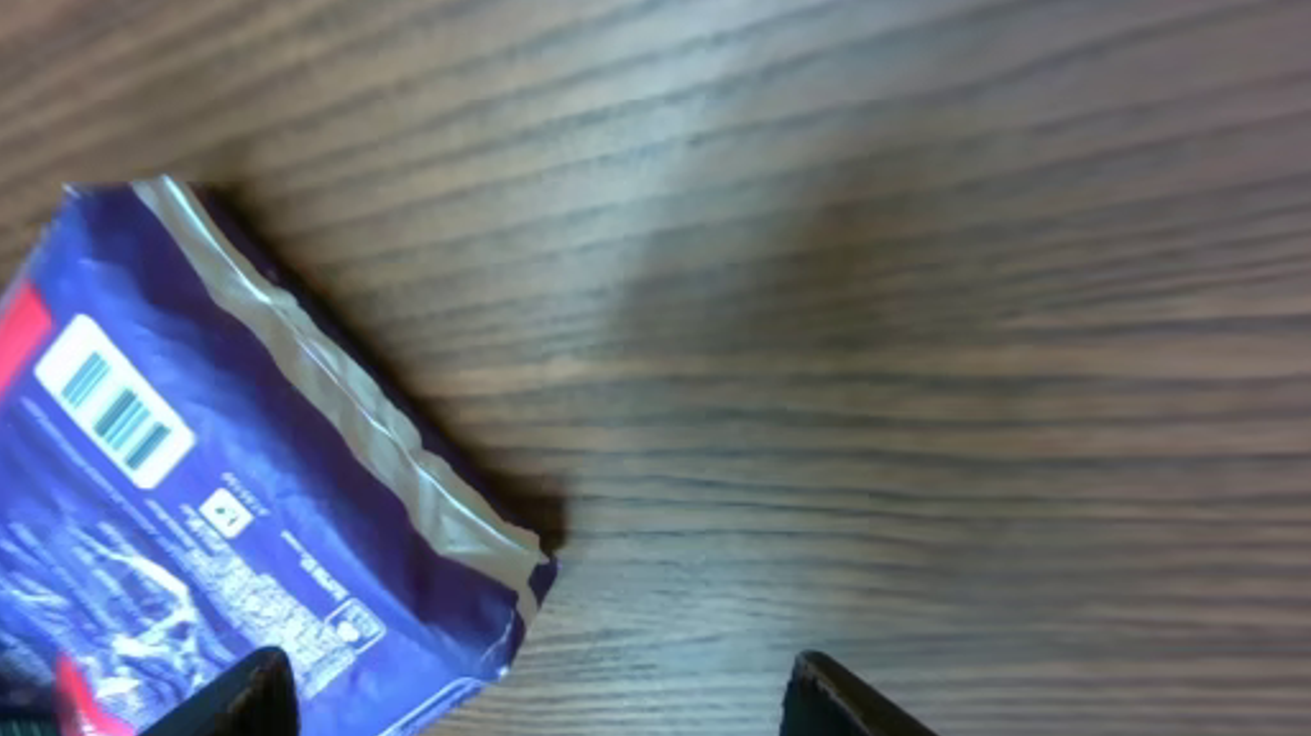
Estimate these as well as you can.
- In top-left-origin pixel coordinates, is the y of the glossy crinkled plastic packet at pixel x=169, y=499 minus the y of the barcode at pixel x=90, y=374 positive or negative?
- positive
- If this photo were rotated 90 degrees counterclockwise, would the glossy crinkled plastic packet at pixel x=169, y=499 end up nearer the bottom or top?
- bottom
